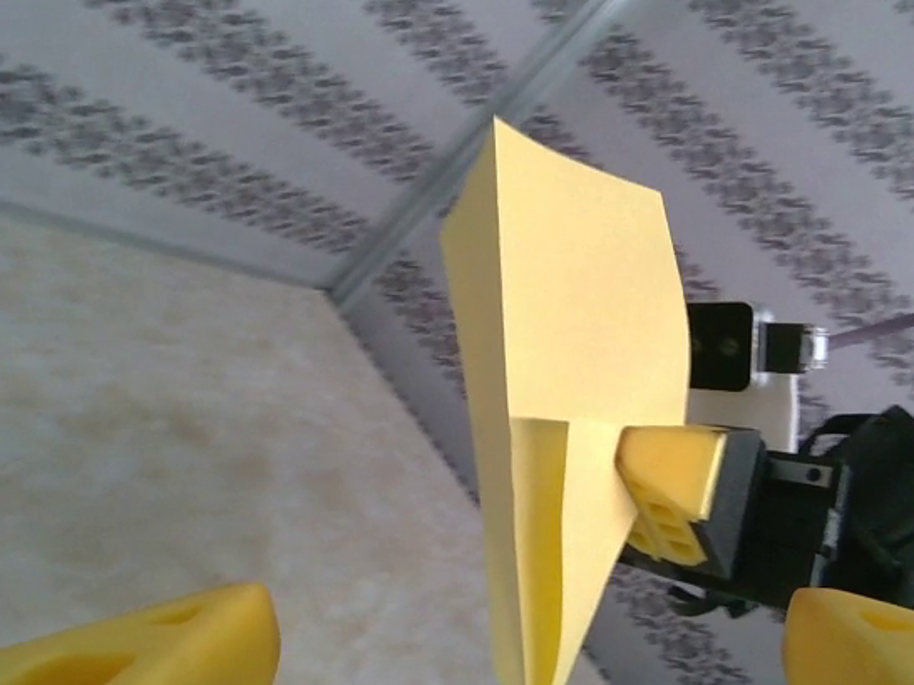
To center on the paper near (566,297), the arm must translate right.
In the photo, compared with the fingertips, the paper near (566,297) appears higher.
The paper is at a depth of 22.4 centimeters.
